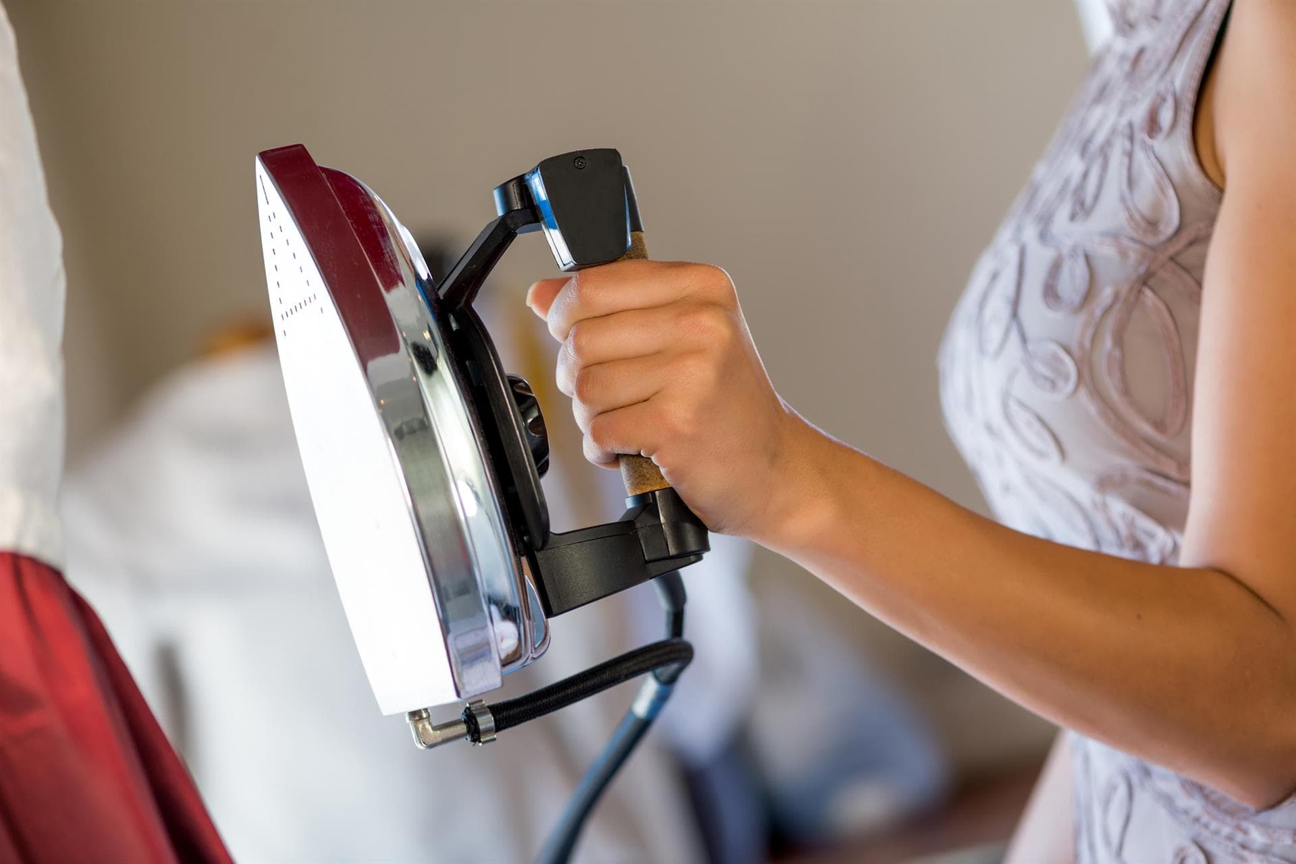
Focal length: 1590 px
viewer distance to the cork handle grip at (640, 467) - 29.8 in
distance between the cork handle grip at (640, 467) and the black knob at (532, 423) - 2.2 in
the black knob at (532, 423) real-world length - 1.9 in
